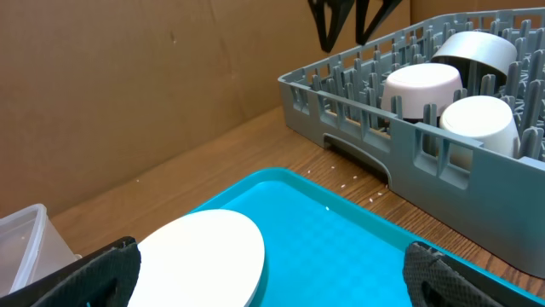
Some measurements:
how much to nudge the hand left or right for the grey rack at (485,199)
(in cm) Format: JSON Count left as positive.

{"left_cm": -18.9}

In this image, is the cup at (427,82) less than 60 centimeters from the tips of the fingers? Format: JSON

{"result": true}

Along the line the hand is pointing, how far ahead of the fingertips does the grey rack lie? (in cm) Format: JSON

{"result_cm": 13.0}

